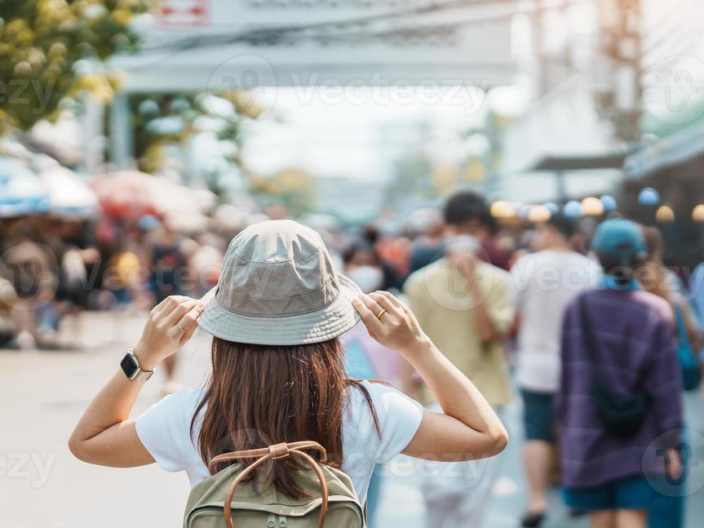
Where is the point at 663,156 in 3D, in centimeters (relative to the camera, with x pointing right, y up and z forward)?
(374, 129, 1414)

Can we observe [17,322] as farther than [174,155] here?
No

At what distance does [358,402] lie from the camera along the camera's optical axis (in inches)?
94.1

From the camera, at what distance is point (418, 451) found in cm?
241

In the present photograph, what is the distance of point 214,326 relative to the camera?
2.26 meters

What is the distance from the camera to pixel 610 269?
513 cm

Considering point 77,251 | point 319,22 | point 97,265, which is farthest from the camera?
point 319,22

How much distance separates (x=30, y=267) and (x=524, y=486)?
11672 mm

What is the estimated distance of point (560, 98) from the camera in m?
28.8

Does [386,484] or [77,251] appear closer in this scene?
[386,484]

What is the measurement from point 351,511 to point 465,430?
380mm

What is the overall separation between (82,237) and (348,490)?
76.1ft

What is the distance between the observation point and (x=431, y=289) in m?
5.62

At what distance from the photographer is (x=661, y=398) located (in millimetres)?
4972

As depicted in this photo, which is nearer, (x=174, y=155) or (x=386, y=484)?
(x=386, y=484)

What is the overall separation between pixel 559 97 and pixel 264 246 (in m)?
27.4

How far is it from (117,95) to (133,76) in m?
0.61

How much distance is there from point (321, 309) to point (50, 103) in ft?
45.9

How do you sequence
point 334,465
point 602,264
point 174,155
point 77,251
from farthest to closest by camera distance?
point 174,155 → point 77,251 → point 602,264 → point 334,465

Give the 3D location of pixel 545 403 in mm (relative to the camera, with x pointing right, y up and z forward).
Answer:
(1079, -780, 6500)

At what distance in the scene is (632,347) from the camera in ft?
16.2

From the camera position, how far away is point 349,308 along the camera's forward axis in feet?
7.68

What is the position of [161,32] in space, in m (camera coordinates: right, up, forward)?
(-4.69, 5.69, 28.42)
